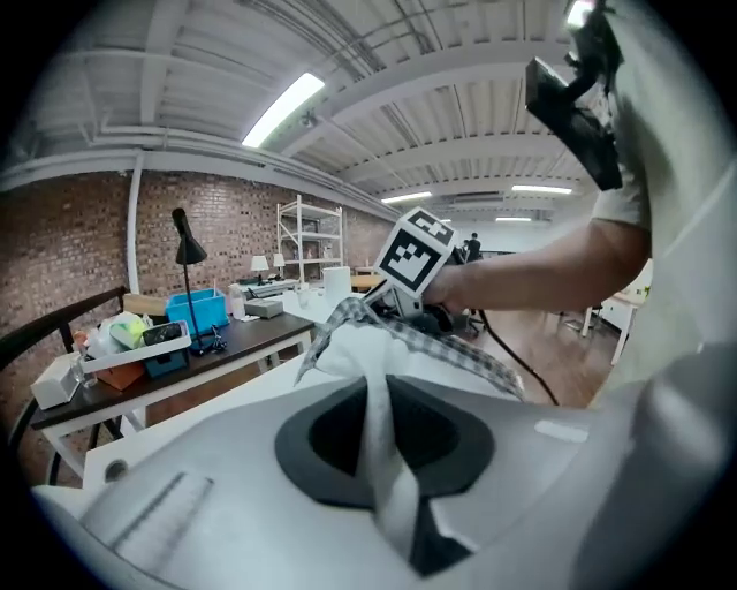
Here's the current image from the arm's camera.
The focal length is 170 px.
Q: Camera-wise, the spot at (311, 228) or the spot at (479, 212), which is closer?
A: In the depth comparison of the spot at (311, 228) and the spot at (479, 212), the closer one is the spot at (311, 228).
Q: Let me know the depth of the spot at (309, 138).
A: The spot at (309, 138) is at a depth of 1.73m.
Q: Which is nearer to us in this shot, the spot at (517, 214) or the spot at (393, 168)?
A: In this photo, of the spot at (517, 214) and the spot at (393, 168), the one closer to the camera is the spot at (393, 168).
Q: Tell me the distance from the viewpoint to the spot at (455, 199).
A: The camera sees the spot at (455, 199) at a depth of 4.39m.
